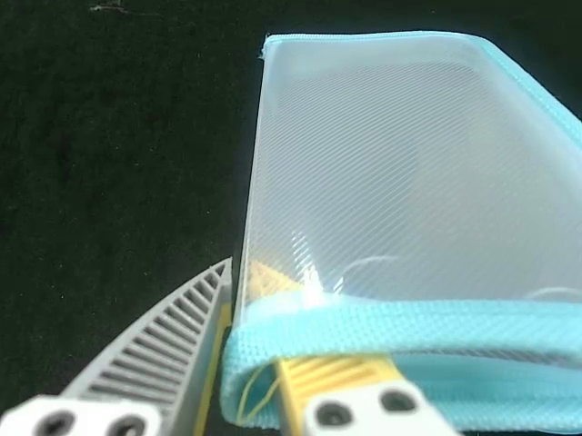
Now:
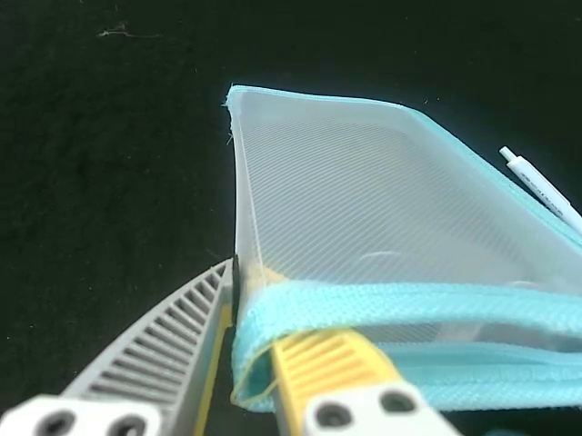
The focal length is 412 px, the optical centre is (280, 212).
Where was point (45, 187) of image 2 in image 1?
[18, 177]
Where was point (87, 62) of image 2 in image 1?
[76, 39]
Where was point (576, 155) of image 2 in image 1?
out of view
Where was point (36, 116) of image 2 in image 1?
[13, 96]
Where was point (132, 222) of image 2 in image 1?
[116, 223]
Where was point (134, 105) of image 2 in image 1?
[126, 90]
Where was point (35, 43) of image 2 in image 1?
[18, 15]
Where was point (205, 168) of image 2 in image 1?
[203, 165]
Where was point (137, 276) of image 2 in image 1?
[119, 286]
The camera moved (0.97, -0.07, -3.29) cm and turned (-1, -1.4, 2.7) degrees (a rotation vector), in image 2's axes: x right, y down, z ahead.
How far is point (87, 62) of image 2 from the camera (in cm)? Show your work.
Same point in image 1: (76, 39)
Lens distortion: small
With the camera's turn undone = (76, 39) rotated by (1, 1.4, -2.7) degrees = (79, 42)
Disparity in y = 42 - 62 = -20 px
Pixels from centre = 42 - 212 = -170 px
Depth = (focal length · move down - pixels from centre · move ahead) / disparity = (412 · (-0.07) - (-170) · (-3.29)) / (-20) = (-28.84 - 559.3) / (-20) = -588.14 / (-20) = 29.4 cm
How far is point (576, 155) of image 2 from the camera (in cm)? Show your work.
Same point in image 1: out of view, so can't triangulate
Depth ≈ 28.9 cm
